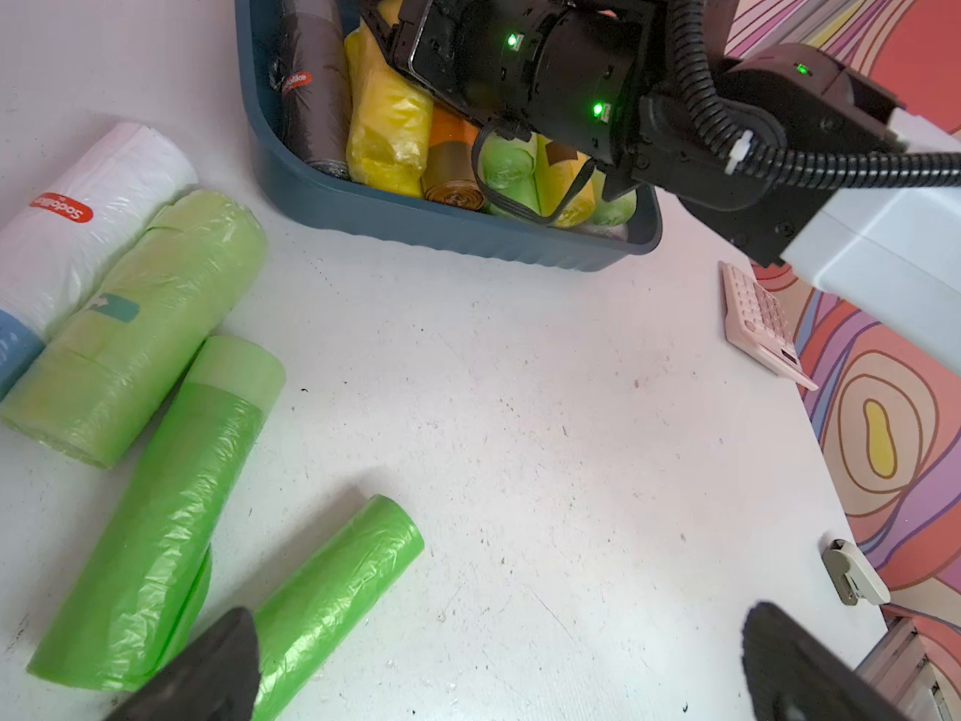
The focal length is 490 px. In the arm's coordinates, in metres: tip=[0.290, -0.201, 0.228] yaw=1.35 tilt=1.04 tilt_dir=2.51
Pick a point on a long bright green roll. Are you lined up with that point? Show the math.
Long bright green roll: at (172, 521)
Where the gripper would land if lowered vertically: (283, 619)
Gap right in the picture ≈ -0.053 m
Gap up in the picture ≈ 0.036 m
Picture right, in the arm's axes = (cos(yaw), sin(yaw)) = (cos(1.35), sin(1.35)) = (0.219, 0.976)
Picture up, in the arm's axes = (-sin(yaw), cos(yaw)) = (-0.976, 0.219)
Move = gap right · picture right + gap up · picture up = -0.053 · (0.219, 0.976) + 0.036 · (-0.976, 0.219) = (-0.047, -0.044) m
Target = tip + move = (0.290, -0.201) + (-0.047, -0.044) = (0.243, -0.245) m
Length of the move = √((-0.047)² + (-0.044)²) = 0.064 m
Lined up (within 0.02 m)? 0.064 ≥ 0.02, so no
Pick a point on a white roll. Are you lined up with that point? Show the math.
White roll: at (69, 232)
Where the gripper would land if lowered vertically: (283, 619)
Gap right in the picture ≈ -0.122 m
Gap up in the picture ≈ 0.151 m
Picture right, in the arm's axes = (cos(yaw), sin(yaw)) = (cos(1.35), sin(1.35)) = (0.219, 0.976)
Picture up, in the arm's axes = (-sin(yaw), cos(yaw)) = (-0.976, 0.219)
Move = gap right · picture right + gap up · picture up = -0.122 · (0.219, 0.976) + 0.151 · (-0.976, 0.219) = (-0.174, -0.086) m
Target = tip + move = (0.290, -0.201) + (-0.174, -0.086) = (0.116, -0.287) m
Length of the move = √((-0.174)² + (-0.086)²) = 0.194 m
Lined up (within 0.02 m)? 0.194 ≥ 0.02, so no
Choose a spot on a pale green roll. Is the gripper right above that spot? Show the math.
Pale green roll: at (139, 323)
Where the gripper would land if lowered vertically: (283, 619)
Gap right in the picture ≈ -0.085 m
Gap up in the picture ≈ 0.113 m
Picture right, in the arm's axes = (cos(yaw), sin(yaw)) = (cos(1.35), sin(1.35)) = (0.219, 0.976)
Picture up, in the arm's axes = (-sin(yaw), cos(yaw)) = (-0.976, 0.219)
Move = gap right · picture right + gap up · picture up = -0.085 · (0.219, 0.976) + 0.113 · (-0.976, 0.219) = (-0.129, -0.058) m
Target = tip + move = (0.290, -0.201) + (-0.129, -0.058) = (0.161, -0.259) m
Length of the move = √((-0.129)² + (-0.058)²) = 0.141 m
Lined up (within 0.02 m)? 0.141 ≥ 0.02, so no
